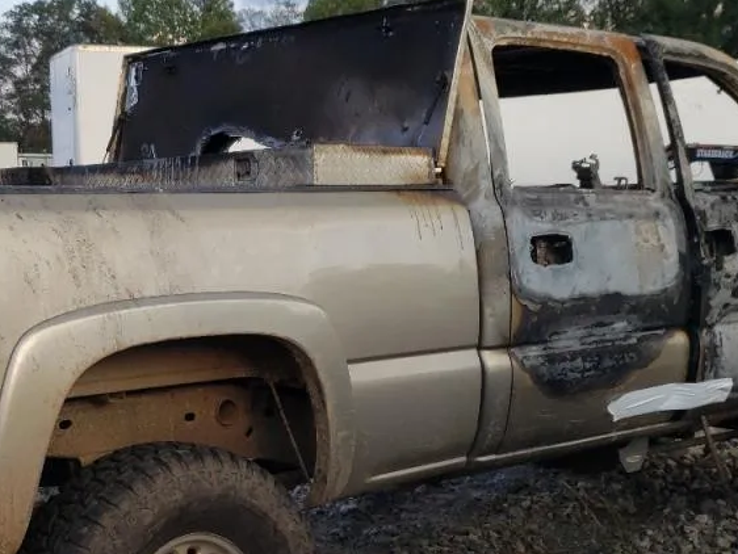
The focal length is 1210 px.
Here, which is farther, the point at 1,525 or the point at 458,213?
the point at 458,213

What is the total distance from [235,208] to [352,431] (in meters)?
0.66

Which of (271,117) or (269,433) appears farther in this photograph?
(271,117)

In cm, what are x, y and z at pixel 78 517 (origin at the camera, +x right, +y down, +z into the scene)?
(-67, 55, 270)

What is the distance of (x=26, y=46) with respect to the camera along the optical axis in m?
70.3

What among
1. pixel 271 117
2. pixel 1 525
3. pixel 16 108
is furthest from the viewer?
pixel 16 108

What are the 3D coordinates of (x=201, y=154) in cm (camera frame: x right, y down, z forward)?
(-61, -44, 439)

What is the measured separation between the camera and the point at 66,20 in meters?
71.6

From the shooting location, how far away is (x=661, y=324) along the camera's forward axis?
13.0ft

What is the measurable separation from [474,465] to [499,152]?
3.05 feet

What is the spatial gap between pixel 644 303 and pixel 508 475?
1.88 metres

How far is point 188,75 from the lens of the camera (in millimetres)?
4715

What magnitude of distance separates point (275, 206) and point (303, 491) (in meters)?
2.35

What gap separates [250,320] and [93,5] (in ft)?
234

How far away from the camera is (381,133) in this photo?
12.6ft

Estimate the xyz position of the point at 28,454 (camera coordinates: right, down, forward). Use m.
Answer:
(-0.74, 0.39, 2.56)

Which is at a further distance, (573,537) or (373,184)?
(573,537)

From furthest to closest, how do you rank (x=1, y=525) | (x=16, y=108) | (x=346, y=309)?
(x=16, y=108) → (x=346, y=309) → (x=1, y=525)

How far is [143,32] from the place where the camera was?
56.1 meters

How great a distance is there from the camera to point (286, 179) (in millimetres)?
3377

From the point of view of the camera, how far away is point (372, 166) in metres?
3.36

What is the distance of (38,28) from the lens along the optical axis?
71204mm

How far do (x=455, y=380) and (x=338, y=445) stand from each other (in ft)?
1.40
